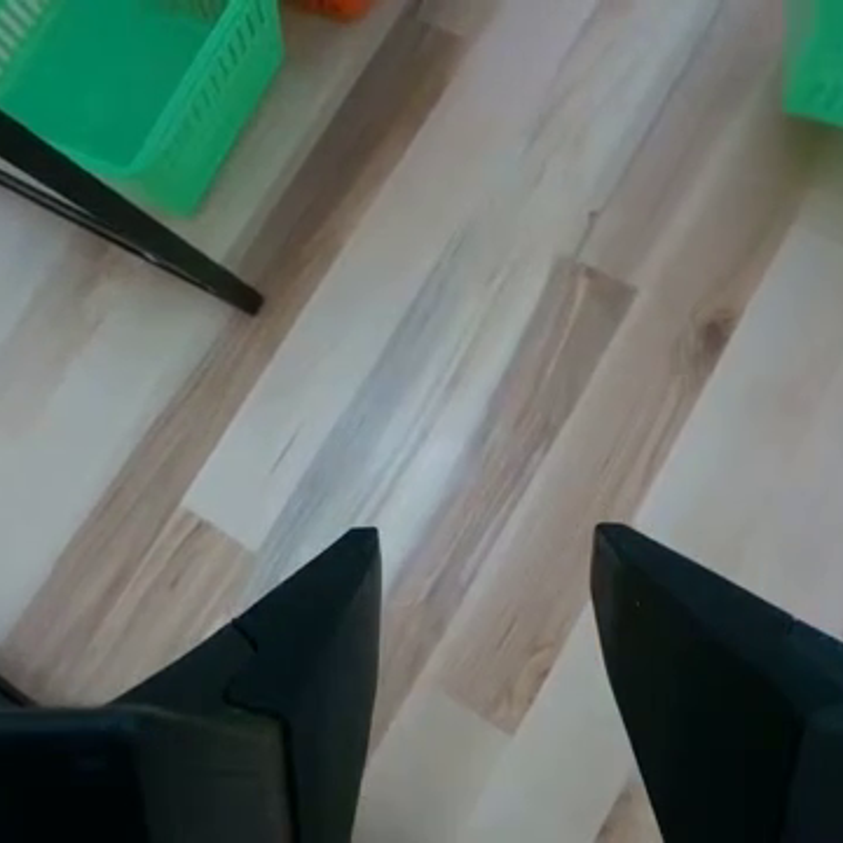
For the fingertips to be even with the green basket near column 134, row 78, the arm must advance 29.8 cm.
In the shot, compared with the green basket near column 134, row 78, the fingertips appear lower.
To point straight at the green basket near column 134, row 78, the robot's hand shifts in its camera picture up.
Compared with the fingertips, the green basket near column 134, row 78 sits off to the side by 14.5 cm left.
